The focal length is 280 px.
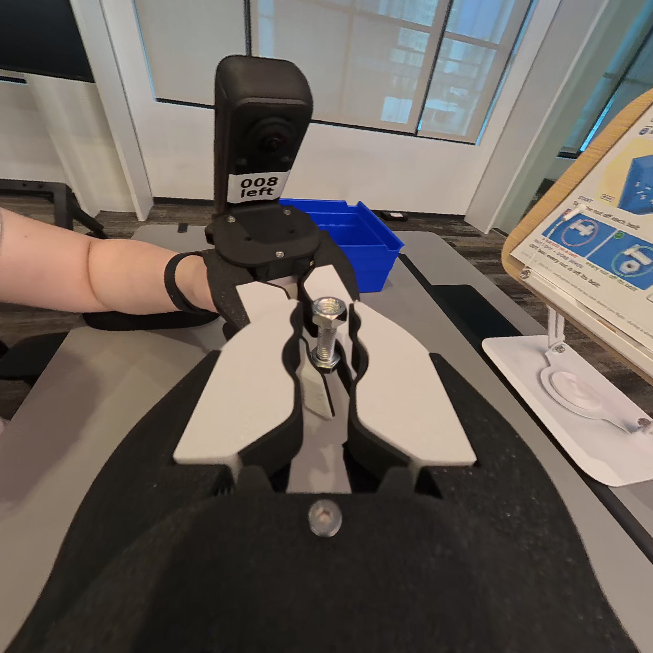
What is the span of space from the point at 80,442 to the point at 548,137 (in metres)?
3.80

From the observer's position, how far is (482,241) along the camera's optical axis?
2901mm

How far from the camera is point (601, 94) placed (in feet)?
9.24

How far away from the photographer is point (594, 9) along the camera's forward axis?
2.01m

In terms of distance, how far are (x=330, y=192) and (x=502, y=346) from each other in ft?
9.03

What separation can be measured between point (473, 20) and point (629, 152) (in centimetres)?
313.4

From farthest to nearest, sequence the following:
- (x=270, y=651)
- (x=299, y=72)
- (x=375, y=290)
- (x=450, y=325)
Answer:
1. (x=375, y=290)
2. (x=450, y=325)
3. (x=299, y=72)
4. (x=270, y=651)

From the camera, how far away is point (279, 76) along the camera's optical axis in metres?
0.13

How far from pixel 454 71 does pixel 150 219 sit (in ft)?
9.57

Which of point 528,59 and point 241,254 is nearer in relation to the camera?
point 241,254

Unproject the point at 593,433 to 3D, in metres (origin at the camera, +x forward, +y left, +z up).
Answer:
(0.345, -0.332, -0.132)

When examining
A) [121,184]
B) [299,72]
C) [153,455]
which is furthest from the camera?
[121,184]

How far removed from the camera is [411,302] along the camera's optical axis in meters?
0.52

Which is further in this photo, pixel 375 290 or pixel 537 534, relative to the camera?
pixel 375 290

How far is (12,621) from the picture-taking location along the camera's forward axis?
183 mm

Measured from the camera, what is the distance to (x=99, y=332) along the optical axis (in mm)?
372

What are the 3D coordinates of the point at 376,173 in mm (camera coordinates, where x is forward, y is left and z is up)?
(2778, -500, 1556)

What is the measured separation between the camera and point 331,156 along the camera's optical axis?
258.9 centimetres

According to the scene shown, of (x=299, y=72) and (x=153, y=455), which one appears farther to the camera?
(x=299, y=72)

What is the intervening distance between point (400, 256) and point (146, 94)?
2.55m

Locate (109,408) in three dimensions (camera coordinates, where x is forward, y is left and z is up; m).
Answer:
(0.298, 0.232, -0.087)

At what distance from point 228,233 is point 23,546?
281 millimetres

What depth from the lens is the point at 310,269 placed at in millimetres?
184
